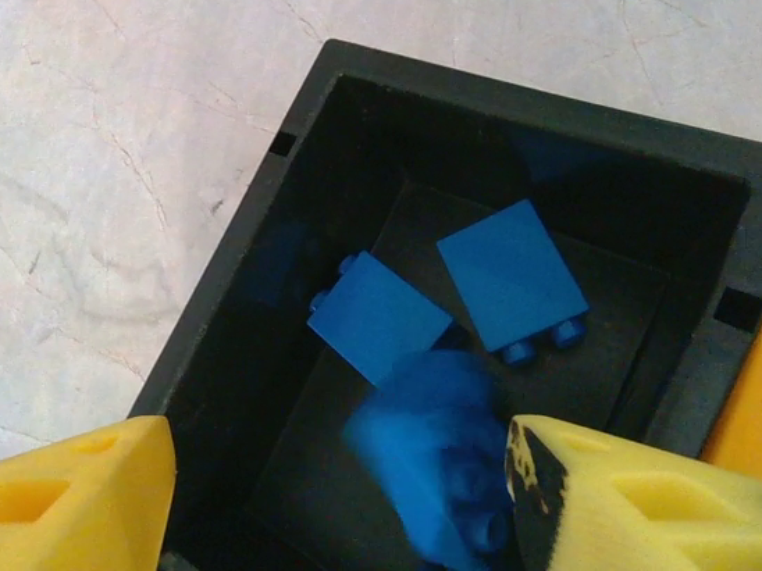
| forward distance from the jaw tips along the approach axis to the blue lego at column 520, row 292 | 7 cm. |
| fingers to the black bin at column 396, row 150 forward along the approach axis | 12 cm. |
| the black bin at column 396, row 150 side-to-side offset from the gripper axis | 2 cm right. |
